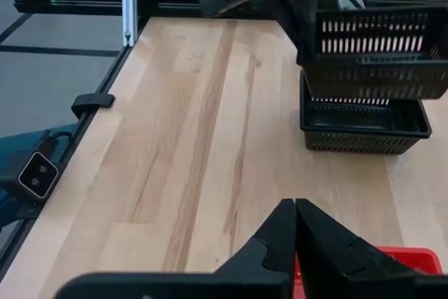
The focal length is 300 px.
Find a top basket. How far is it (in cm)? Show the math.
Position in the image: (392, 53)
Edge pixels: (384, 8), (388, 98)
Span in the image = √((388 - 384)² + (98 - 8)²) = 90 px
Physical span ≈ 10.3 cm
Distance = focal length × physical span / span in the image = 300 × 10.3 / 90 = 34.3 cm
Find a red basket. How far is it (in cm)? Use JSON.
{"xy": [417, 258], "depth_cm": 25.3}
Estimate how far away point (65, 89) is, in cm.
169.2
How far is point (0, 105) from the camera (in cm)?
161.8
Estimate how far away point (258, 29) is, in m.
0.590
